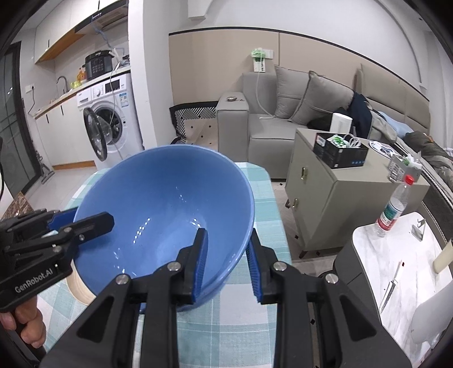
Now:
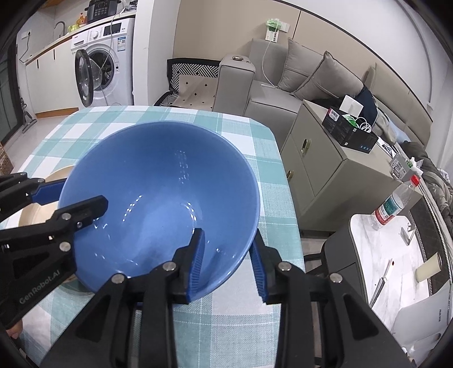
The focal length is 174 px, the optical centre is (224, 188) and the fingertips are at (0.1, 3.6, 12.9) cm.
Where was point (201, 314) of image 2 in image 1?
[212, 324]
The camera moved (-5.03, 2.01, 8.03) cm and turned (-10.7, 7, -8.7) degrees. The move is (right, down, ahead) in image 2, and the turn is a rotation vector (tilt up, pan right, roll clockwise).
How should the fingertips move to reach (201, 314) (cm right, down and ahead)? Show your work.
Same point in image 1: (212, 324)
Lens distortion: too large to triangulate
Estimated depth: about 16.3 cm
Right of the camera: about -2.7 cm
Down from the camera: about 14.7 cm
From the fingertips = (right, down, depth) - fingertips = (-2.7, 14.7, 16.3) - (0.1, 3.6, 12.9) = (-2.8, 11.1, 3.4) cm
Would closing now pinch that exact spot? no
